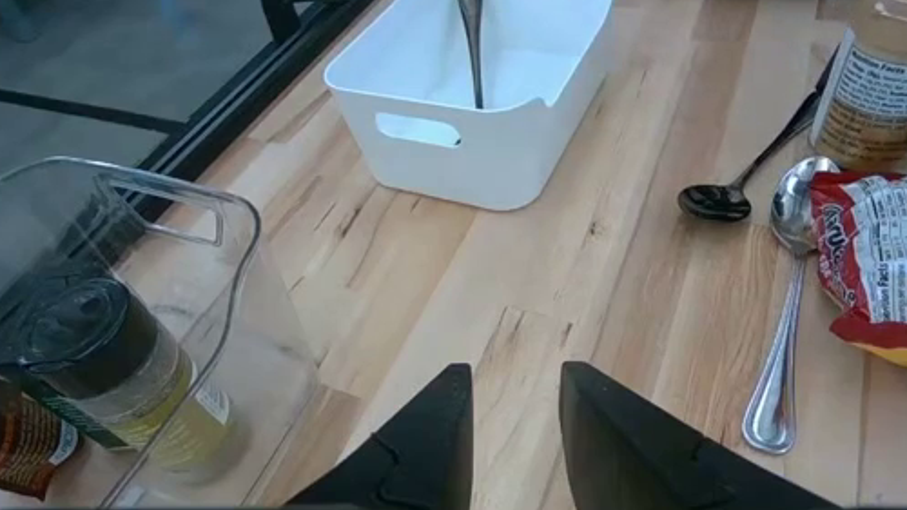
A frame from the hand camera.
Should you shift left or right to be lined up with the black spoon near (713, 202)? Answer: right
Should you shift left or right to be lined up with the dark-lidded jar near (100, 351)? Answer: left
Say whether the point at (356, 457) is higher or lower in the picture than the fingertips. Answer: lower
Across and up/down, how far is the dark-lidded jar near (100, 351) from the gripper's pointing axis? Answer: left: 14.5 cm, then down: 3.9 cm
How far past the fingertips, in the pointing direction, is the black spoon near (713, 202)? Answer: 23.6 cm
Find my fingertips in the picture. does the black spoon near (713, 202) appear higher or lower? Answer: higher
